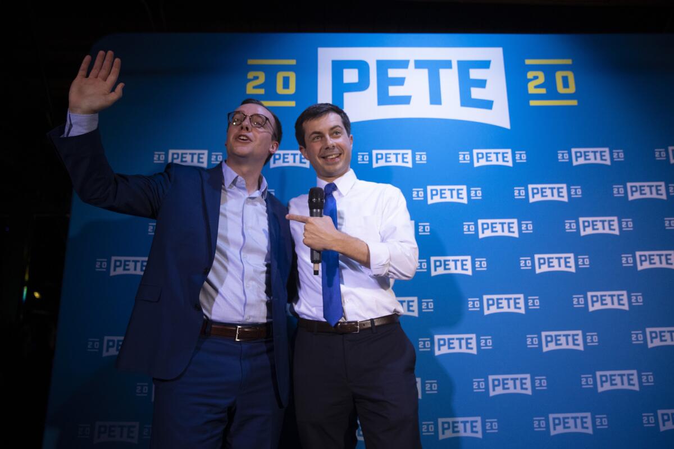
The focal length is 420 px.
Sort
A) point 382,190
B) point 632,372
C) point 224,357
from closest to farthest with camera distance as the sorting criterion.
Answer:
1. point 224,357
2. point 382,190
3. point 632,372

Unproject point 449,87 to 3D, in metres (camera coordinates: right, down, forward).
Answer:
(0.76, -0.92, 2.81)

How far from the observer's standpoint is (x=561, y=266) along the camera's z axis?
2.58 m

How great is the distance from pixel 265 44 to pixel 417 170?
1.35 m

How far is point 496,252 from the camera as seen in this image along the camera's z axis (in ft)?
8.49

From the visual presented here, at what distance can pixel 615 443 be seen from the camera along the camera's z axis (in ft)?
7.89

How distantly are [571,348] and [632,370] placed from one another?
0.38 metres

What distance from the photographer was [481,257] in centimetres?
258

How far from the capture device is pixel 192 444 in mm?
1577

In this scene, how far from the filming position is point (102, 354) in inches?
95.7

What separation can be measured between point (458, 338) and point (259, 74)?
212 centimetres

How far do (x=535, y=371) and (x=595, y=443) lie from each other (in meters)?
0.51

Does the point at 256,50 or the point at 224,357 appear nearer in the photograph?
the point at 224,357

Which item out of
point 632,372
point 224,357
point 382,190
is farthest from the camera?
point 632,372

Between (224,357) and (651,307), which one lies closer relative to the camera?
(224,357)

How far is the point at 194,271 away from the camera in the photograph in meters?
1.69

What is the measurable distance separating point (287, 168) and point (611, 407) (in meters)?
2.40

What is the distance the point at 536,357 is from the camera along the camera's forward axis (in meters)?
2.48

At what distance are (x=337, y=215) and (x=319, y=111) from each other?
55cm

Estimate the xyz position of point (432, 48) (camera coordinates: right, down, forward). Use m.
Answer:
(0.66, -1.21, 2.87)

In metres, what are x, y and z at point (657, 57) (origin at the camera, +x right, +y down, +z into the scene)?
(2.24, -1.17, 2.92)

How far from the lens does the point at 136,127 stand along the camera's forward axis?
8.95ft

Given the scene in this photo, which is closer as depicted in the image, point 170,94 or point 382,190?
point 382,190
